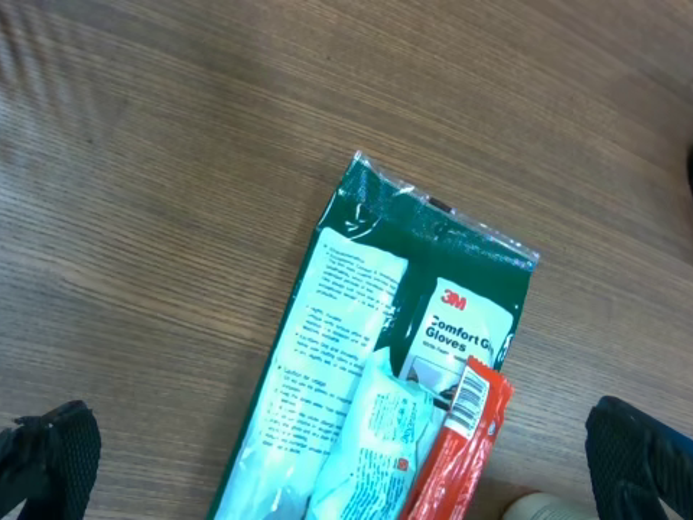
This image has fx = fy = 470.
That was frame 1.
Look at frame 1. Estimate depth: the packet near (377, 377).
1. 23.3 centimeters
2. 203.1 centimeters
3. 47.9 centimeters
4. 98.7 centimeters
1. 23.3 centimeters
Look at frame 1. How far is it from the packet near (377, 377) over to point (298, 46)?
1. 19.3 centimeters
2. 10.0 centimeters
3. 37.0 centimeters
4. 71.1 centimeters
1. 19.3 centimeters
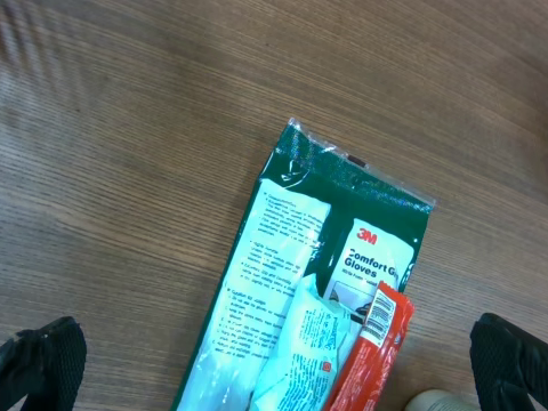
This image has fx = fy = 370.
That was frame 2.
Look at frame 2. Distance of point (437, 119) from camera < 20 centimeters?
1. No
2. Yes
1. No
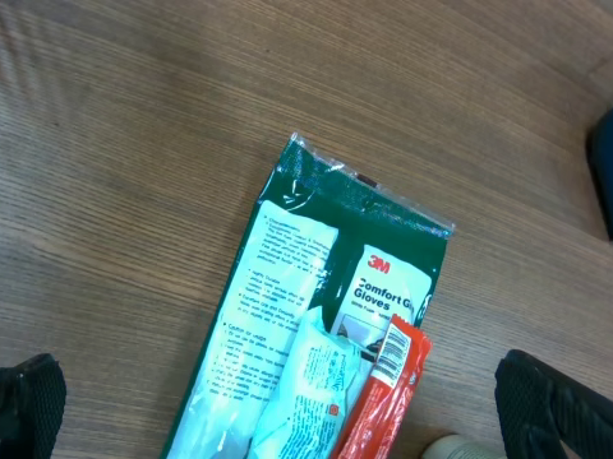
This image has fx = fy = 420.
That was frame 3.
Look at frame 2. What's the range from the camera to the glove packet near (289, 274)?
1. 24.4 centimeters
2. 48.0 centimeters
1. 24.4 centimeters
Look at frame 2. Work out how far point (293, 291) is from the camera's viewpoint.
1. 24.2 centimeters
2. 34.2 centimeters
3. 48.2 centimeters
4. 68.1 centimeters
1. 24.2 centimeters
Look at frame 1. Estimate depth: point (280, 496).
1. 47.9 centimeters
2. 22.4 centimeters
2. 22.4 centimeters
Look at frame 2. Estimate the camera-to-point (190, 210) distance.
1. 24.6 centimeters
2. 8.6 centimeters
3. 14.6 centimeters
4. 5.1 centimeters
1. 24.6 centimeters
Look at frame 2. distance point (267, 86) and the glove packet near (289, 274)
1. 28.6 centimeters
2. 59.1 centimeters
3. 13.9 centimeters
3. 13.9 centimeters
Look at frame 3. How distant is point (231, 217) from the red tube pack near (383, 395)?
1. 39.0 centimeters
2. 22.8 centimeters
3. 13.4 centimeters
3. 13.4 centimeters
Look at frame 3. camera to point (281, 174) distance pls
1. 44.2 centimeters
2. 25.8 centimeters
2. 25.8 centimeters
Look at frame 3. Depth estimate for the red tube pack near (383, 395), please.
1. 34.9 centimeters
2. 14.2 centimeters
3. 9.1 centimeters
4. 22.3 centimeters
4. 22.3 centimeters
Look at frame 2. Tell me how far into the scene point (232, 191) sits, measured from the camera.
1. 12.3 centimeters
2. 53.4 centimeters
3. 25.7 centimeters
3. 25.7 centimeters
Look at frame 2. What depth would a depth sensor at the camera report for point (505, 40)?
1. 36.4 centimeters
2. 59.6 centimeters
1. 36.4 centimeters
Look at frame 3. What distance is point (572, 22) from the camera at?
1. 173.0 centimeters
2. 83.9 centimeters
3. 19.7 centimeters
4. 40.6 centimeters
4. 40.6 centimeters
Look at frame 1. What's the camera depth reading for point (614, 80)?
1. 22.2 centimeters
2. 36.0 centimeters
2. 36.0 centimeters
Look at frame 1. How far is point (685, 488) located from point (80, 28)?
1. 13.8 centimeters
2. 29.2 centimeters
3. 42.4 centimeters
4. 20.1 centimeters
2. 29.2 centimeters
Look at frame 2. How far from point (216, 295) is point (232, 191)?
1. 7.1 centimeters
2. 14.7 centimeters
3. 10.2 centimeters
1. 7.1 centimeters
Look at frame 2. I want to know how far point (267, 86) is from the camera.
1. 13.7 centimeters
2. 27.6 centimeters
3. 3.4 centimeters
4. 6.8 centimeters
2. 27.6 centimeters
